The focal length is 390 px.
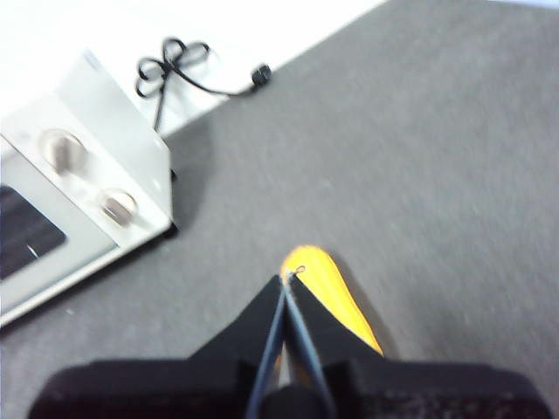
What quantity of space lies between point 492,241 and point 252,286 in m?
0.199

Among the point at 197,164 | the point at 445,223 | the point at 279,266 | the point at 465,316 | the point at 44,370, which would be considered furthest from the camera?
the point at 197,164

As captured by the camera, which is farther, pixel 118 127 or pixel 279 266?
pixel 118 127

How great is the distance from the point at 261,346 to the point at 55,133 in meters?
0.361

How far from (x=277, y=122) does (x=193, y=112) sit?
248 mm

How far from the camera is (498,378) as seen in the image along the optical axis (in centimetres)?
5.6

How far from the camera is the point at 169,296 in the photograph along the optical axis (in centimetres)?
39.9

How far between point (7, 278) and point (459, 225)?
462 mm

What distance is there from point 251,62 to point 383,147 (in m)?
0.421

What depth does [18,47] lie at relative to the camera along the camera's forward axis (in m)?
0.636

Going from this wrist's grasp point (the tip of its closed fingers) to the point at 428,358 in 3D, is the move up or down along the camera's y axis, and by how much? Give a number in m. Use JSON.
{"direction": "down", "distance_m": 0.068}

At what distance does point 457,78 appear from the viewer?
454mm

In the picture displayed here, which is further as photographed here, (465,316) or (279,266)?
(279,266)

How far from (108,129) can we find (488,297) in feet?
1.266

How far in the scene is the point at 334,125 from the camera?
0.502m

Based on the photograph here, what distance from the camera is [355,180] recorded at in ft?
1.322

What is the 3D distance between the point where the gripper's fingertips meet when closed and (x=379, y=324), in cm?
16.7

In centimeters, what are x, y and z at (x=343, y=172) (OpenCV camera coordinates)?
(6.2, -3.9, 42.2)

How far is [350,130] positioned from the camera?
47.6 centimetres

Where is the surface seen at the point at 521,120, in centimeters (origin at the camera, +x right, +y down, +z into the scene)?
(21.3, -8.0, 36.0)

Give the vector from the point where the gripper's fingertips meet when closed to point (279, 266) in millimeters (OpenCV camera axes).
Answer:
(-6, 28, 228)

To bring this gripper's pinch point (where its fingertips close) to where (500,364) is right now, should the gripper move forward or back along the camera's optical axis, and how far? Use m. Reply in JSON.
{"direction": "forward", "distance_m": 0.093}

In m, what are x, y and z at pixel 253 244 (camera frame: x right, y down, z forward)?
(-0.033, 0.037, 0.400)

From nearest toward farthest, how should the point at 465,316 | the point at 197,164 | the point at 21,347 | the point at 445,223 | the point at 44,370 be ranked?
the point at 465,316 → the point at 445,223 → the point at 44,370 → the point at 21,347 → the point at 197,164

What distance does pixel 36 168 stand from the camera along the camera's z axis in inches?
14.79

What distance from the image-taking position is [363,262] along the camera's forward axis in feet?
1.055
